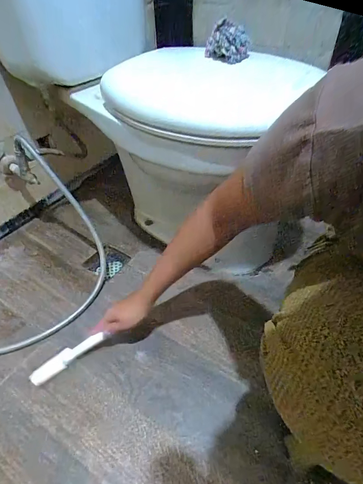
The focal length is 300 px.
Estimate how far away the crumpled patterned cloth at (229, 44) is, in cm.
55.6
